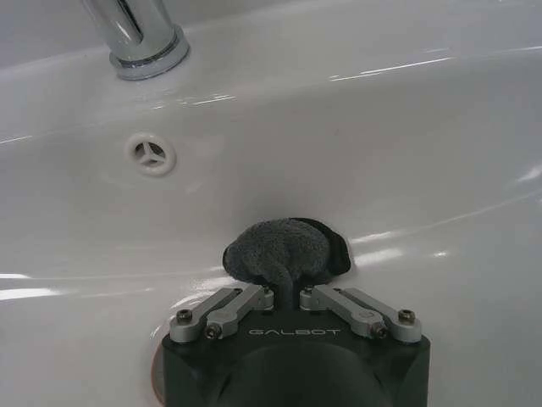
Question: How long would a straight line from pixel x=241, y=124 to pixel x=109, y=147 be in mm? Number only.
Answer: 81

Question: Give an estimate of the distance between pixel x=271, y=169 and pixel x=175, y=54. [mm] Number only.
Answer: 86

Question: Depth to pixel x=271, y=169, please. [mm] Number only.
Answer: 197

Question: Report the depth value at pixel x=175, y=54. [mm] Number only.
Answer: 191

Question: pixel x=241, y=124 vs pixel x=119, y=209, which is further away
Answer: pixel x=119, y=209

